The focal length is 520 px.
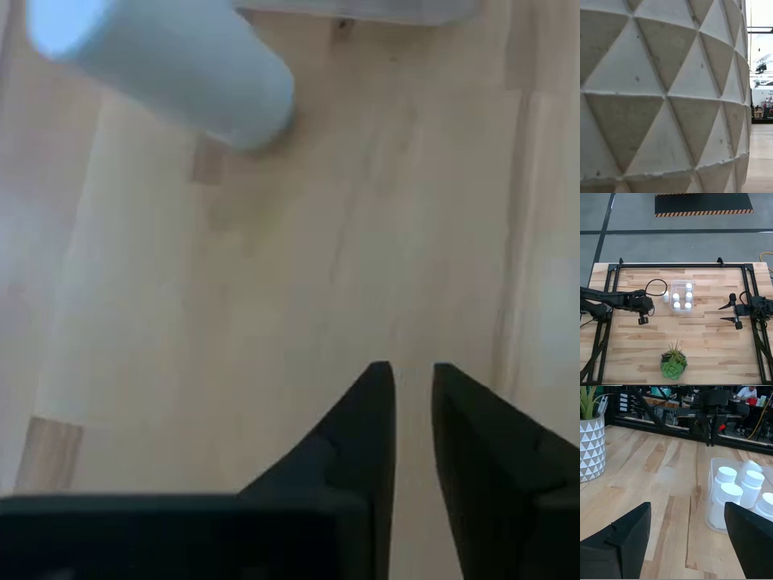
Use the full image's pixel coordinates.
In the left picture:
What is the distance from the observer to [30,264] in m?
0.217

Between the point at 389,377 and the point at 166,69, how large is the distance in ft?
0.353

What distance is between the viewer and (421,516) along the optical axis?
159 millimetres

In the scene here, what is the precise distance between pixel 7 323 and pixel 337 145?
143mm

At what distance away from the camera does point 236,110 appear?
0.174 metres

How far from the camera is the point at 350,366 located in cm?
17.4

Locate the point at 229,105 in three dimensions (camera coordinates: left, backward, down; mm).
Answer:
(19, -171, -59)

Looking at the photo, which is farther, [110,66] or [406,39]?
[406,39]

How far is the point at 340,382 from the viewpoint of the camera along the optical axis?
17.4cm

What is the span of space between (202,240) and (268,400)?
6.3 centimetres

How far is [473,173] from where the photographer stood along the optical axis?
172 mm

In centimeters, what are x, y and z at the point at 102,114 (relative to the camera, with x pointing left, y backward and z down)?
(7.3, -21.8, -6.9)

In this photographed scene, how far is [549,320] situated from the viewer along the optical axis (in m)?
0.157

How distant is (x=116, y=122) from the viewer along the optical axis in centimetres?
21.6

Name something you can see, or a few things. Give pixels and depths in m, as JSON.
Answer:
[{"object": "loose bottle", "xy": [159, 64], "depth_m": 0.147}]

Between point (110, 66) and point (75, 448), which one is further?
point (75, 448)

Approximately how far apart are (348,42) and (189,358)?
0.426 feet
